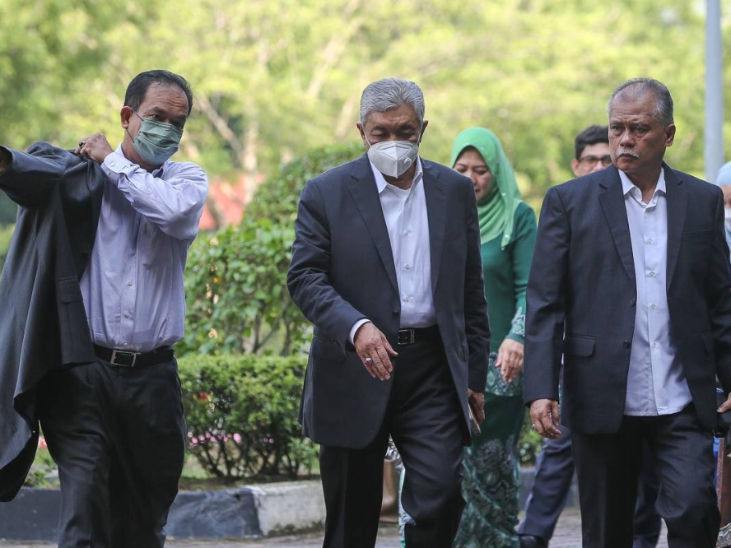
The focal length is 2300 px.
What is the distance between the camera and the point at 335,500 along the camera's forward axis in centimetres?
868

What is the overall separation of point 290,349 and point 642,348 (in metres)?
7.19

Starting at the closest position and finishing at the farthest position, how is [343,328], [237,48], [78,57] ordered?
[343,328], [78,57], [237,48]

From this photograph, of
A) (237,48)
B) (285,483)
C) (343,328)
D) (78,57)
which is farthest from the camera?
(237,48)

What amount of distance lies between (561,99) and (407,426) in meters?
35.2

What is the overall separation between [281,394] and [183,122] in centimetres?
520

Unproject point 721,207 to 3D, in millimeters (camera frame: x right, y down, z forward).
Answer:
(1347, -251, 8696)

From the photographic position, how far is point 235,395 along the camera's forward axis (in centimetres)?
1369

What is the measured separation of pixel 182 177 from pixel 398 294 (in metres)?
1.01

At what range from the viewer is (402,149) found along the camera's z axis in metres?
8.46

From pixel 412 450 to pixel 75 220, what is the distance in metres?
1.50

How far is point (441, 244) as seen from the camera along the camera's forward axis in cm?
860

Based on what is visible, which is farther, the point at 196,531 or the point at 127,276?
the point at 196,531

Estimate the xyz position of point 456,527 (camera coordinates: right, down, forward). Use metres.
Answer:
(0.34, 0.94, 8.52)

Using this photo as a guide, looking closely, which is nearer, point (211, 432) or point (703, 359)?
point (703, 359)

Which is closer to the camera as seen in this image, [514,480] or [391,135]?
[391,135]

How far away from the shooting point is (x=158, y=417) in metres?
8.68

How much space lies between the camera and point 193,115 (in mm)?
44542

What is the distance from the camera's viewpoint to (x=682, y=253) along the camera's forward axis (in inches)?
332

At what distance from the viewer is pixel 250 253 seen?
14724 millimetres

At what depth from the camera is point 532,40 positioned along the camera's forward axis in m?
43.5

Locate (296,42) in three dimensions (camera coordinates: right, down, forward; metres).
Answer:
(-1.26, -4.24, 42.06)

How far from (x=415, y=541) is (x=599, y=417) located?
82cm
